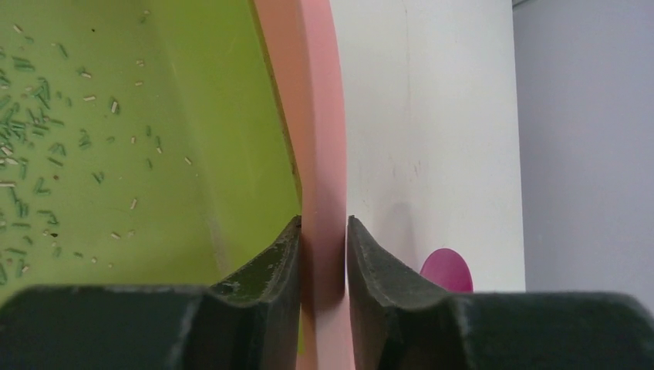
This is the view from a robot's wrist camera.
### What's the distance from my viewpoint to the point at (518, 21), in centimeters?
Roughly 51 cm

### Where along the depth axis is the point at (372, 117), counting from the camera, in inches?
Roughly 12 in

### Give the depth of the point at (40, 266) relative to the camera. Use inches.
Roughly 7 in

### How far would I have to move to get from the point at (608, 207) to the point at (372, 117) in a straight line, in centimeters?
Roughly 36 cm

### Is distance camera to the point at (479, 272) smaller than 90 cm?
Yes

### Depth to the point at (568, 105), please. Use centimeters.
Roughly 46 cm

